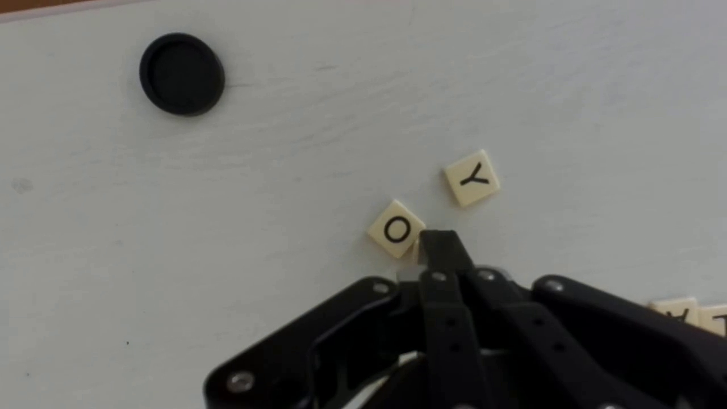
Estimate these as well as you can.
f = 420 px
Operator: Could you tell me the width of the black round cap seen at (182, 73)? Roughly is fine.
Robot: Maybe 0.03 meters.
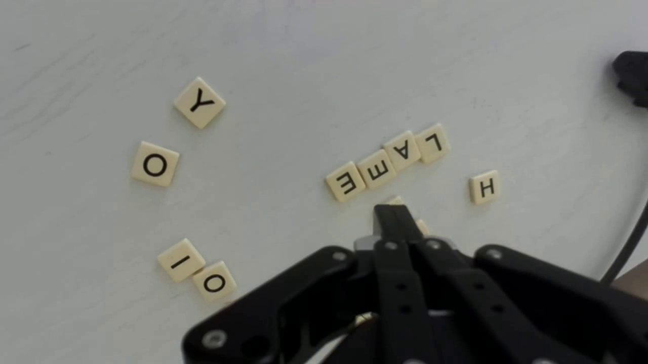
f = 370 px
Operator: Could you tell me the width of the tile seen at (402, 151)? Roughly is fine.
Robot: Maybe 0.02 meters.
